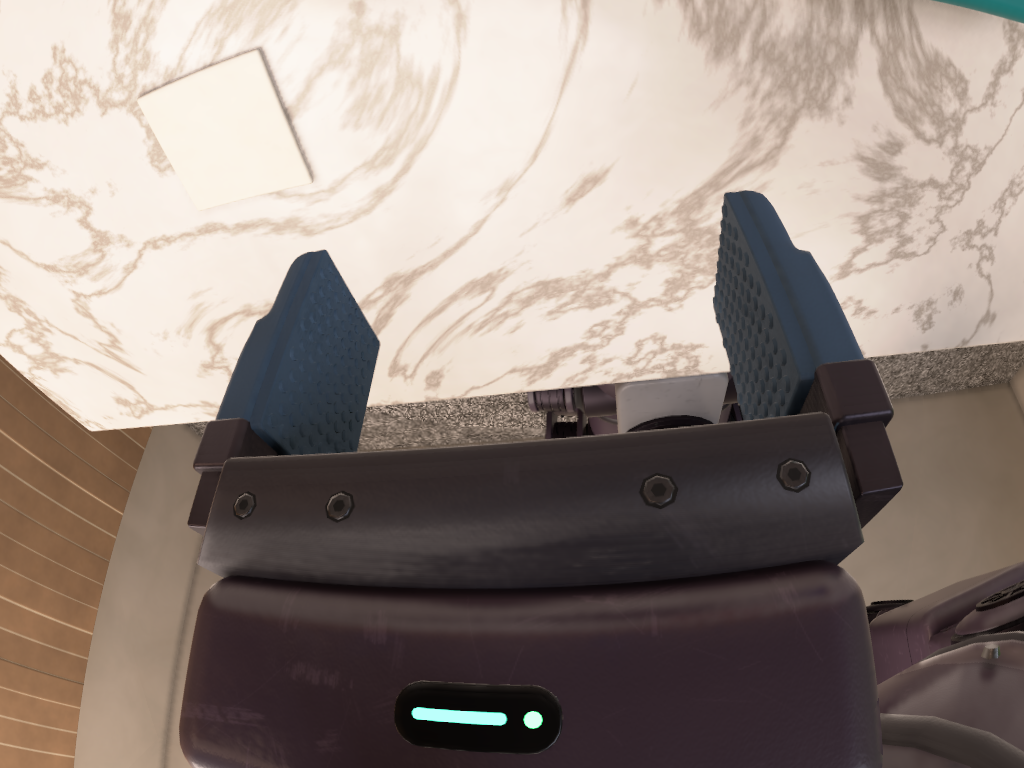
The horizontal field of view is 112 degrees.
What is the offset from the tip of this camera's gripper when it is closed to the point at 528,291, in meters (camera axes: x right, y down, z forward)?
(0.010, -0.050, 0.306)

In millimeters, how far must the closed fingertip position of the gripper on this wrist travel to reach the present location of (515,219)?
262

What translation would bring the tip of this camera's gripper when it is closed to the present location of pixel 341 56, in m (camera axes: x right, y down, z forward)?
(-0.108, -0.173, 0.137)

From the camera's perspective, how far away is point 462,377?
53.7 centimetres

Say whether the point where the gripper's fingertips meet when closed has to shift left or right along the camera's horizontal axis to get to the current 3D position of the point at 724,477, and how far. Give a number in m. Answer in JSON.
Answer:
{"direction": "right", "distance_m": 0.022}

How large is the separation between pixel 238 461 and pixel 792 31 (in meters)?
0.350

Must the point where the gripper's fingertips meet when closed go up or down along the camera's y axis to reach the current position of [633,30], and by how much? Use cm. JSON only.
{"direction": "up", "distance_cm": 17.8}

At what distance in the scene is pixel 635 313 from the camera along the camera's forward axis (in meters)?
0.451

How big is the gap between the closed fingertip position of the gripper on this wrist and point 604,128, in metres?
0.233

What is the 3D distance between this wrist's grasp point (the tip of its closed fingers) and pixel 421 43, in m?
0.226

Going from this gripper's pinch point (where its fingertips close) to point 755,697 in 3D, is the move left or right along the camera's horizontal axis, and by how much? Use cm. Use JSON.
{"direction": "right", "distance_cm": 2.2}

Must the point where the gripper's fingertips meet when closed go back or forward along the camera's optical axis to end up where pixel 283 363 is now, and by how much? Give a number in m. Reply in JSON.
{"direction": "back", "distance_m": 0.027}

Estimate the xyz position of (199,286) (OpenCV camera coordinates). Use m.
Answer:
(-0.294, -0.092, 0.427)

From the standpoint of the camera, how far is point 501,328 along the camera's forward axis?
1.553ft

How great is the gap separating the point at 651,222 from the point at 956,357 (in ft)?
6.983

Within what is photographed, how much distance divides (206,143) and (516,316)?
0.965ft

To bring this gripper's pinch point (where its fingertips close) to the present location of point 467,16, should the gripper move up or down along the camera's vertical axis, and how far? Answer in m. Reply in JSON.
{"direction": "up", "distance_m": 0.183}

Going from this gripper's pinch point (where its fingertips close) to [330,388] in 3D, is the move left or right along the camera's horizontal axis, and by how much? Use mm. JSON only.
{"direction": "left", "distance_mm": 47}

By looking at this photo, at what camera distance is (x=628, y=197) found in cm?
35.2

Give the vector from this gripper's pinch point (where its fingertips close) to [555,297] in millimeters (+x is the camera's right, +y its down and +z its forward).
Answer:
(33, -46, 310)
